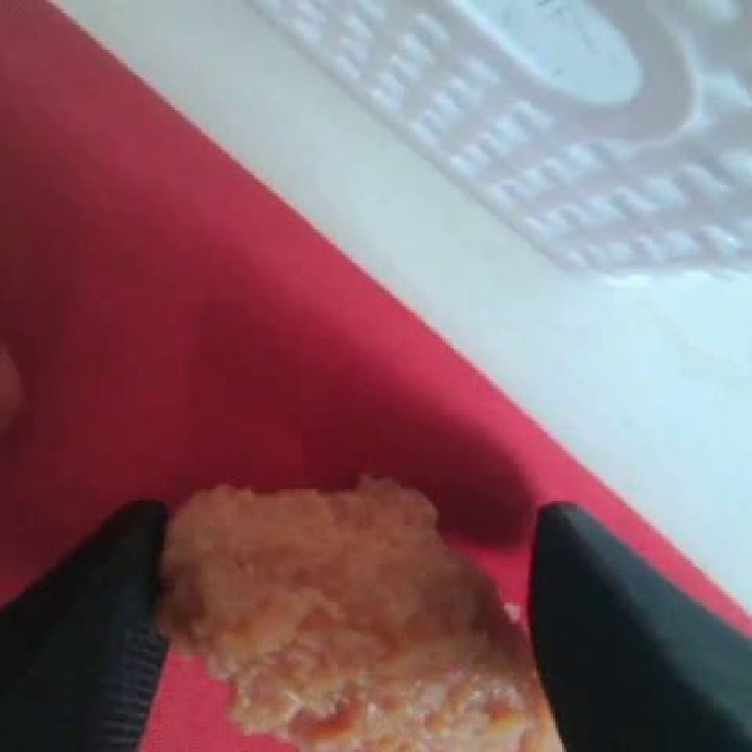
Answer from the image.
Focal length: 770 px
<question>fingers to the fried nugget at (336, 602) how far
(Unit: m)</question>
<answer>Estimated at 0.015 m.</answer>
